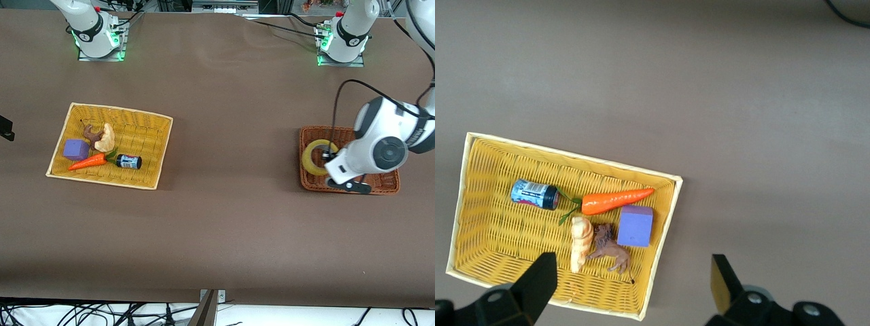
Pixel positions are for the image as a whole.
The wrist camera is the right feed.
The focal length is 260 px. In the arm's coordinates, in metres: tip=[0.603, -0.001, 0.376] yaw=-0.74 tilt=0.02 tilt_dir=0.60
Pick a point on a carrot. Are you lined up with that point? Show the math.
Carrot: at (614, 199)
Going straight down, the gripper lands at: (646, 178)
Offset right in the picture ≈ -0.062 m
Offset up in the picture ≈ -0.042 m
Picture right, in the arm's axes = (cos(yaw), sin(yaw)) = (cos(-0.74), sin(-0.74)) = (0.738, -0.674)
Picture up, in the arm's axes = (-sin(yaw), cos(yaw)) = (0.674, 0.738)
Move = offset right × picture right + offset up × picture up = -0.062 × (0.738, -0.674) + (-0.042) × (0.674, 0.738) = (-0.074, 0.011) m
New position = tip + move = (0.603, -0.001) + (-0.074, 0.011) = (0.529, 0.010) m
Length of the move = √((-0.074)² + 0.011²) = 0.075 m
Lined up (within 0.02 m)? 0.075 ≥ 0.02, so no
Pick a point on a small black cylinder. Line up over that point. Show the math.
Small black cylinder: at (535, 194)
Going straight down, the gripper lands at: (646, 178)
Offset right in the picture ≈ -0.206 m
Offset up in the picture ≈ -0.026 m
Picture right, in the arm's axes = (cos(yaw), sin(yaw)) = (cos(-0.74), sin(-0.74)) = (0.738, -0.674)
Picture up, in the arm's axes = (-sin(yaw), cos(yaw)) = (0.674, 0.738)
Move = offset right × picture right + offset up × picture up = -0.206 × (0.738, -0.674) + (-0.026) × (0.674, 0.738) = (-0.170, 0.120) m
New position = tip + move = (0.603, -0.001) + (-0.170, 0.120) = (0.433, 0.119) m
Length of the move = √((-0.170)² + 0.120²) = 0.208 m
Already lined up (within 0.02 m)? 0.208 ≥ 0.02, so no
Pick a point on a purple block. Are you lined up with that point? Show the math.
Purple block: at (635, 226)
Going straight down, the gripper lands at: (646, 178)
Offset right in the picture ≈ -0.020 m
Offset up in the picture ≈ -0.086 m
Picture right, in the arm's axes = (cos(yaw), sin(yaw)) = (cos(-0.74), sin(-0.74)) = (0.738, -0.674)
Picture up, in the arm's axes = (-sin(yaw), cos(yaw)) = (0.674, 0.738)
Move = offset right × picture right + offset up × picture up = -0.020 × (0.738, -0.674) + (-0.086) × (0.674, 0.738) = (-0.073, -0.050) m
New position = tip + move = (0.603, -0.001) + (-0.073, -0.050) = (0.530, -0.051) m
Length of the move = √((-0.073)² + (-0.050)²) = 0.088 m
Lined up (within 0.02 m)? 0.088 ≥ 0.02, so no
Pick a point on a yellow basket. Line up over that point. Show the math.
Yellow basket: at (598, 289)
Going straight down, the gripper lands at: (646, 178)
Offset right in the picture ≈ -0.102 m
Offset up in the picture ≈ -0.231 m
Picture right, in the arm's axes = (cos(yaw), sin(yaw)) = (cos(-0.74), sin(-0.74)) = (0.738, -0.674)
Picture up, in the arm's axes = (-sin(yaw), cos(yaw)) = (0.674, 0.738)
Move = offset right × picture right + offset up × picture up = -0.102 × (0.738, -0.674) + (-0.231) × (0.674, 0.738) = (-0.231, -0.102) m
New position = tip + move = (0.603, -0.001) + (-0.231, -0.102) = (0.372, -0.103) m
Length of the move = √((-0.231)² + (-0.102)²) = 0.253 m
Already lined up (within 0.02 m)? 0.253 ≥ 0.02, so no
